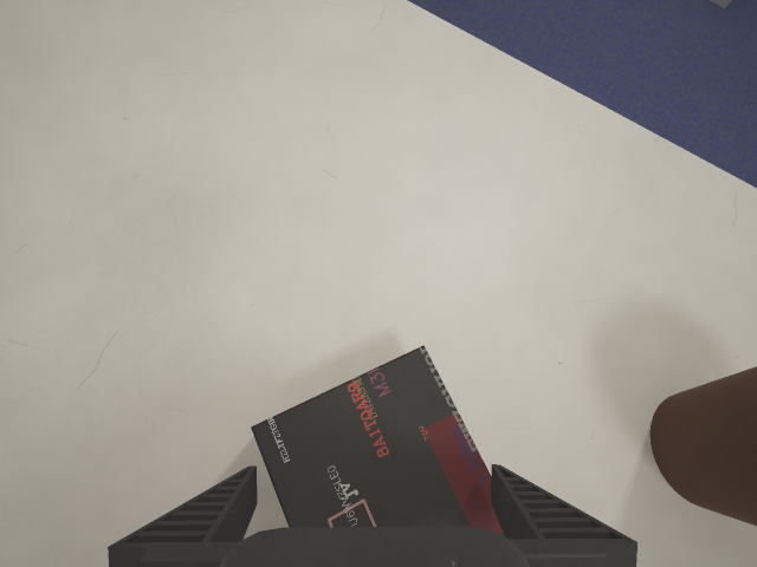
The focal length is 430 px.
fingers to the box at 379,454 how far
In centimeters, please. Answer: 1.0
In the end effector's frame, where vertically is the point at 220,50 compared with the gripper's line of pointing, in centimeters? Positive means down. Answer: -18.8
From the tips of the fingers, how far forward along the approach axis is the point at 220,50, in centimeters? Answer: 10.8
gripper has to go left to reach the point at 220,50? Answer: Yes
